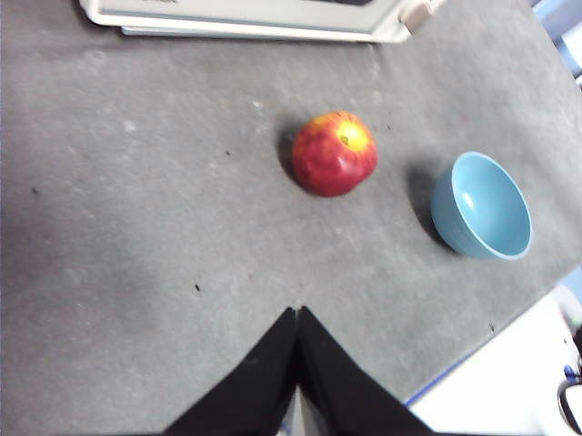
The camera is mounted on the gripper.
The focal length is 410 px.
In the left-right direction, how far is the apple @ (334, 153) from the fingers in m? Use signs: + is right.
0.030
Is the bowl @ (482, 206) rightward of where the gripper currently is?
Yes.
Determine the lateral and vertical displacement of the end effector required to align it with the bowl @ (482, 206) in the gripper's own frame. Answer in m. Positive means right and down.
[0.219, 0.089]
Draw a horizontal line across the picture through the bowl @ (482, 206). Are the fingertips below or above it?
Below.
